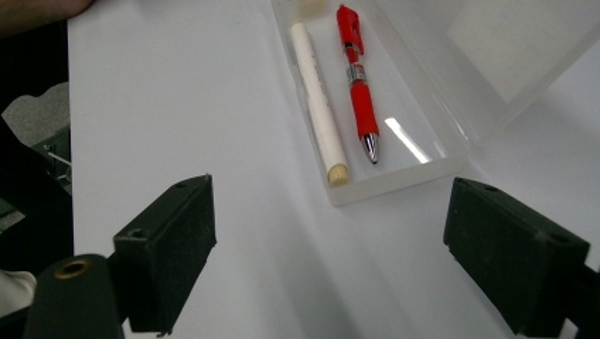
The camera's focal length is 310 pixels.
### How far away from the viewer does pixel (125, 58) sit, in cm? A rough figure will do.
It's about 28 cm away.

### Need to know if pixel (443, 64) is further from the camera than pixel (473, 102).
Yep

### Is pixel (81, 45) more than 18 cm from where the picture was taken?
Yep

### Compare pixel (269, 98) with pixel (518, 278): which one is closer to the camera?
That would be pixel (518, 278).

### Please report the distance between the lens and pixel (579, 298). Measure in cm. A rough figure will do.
Around 6 cm.

